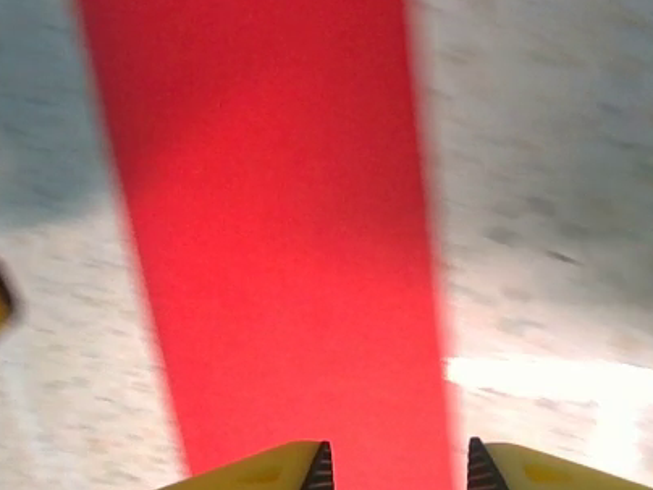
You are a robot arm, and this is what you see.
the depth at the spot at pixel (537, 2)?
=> 0.102 m
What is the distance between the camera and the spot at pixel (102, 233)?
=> 0.195 m
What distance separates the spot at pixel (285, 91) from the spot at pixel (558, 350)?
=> 0.078 m
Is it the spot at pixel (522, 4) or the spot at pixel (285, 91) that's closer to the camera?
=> the spot at pixel (522, 4)
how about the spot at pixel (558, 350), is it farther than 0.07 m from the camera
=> yep
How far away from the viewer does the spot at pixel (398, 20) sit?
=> 0.118 m
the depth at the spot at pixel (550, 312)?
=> 0.116 m
